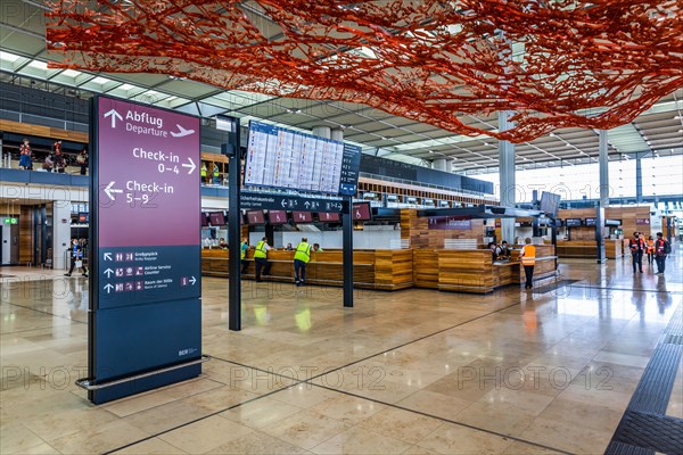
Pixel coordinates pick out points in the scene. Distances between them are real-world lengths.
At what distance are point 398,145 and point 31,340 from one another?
31.2 metres

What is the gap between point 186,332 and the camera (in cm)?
440

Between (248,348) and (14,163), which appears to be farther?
(14,163)

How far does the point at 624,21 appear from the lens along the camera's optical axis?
12.1 feet

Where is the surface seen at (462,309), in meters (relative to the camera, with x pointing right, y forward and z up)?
(2.35, 8.42, -1.60)

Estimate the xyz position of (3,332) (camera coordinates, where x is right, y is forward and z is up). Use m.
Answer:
(-5.18, 6.66, -1.61)

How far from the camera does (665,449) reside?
2.88 meters

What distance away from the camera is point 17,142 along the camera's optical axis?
1803 cm

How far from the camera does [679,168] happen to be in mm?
41938

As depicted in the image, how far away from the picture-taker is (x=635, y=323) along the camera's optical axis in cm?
696

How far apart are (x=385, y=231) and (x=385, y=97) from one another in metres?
7.90

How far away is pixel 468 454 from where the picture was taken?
9.22ft

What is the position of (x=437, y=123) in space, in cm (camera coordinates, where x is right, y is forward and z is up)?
(166, 750, 180)

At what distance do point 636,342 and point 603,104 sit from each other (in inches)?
130

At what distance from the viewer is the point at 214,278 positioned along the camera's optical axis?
52.6 feet

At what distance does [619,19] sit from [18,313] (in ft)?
33.9

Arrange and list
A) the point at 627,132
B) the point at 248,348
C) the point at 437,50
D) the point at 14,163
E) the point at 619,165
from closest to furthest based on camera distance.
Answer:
the point at 437,50 → the point at 248,348 → the point at 14,163 → the point at 627,132 → the point at 619,165

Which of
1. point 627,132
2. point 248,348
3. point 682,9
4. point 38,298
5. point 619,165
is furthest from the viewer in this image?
point 619,165

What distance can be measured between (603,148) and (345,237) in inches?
964

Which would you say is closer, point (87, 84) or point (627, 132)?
point (87, 84)

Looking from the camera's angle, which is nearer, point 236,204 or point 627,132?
point 236,204

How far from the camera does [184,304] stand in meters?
4.40

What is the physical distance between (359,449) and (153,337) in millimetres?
2320
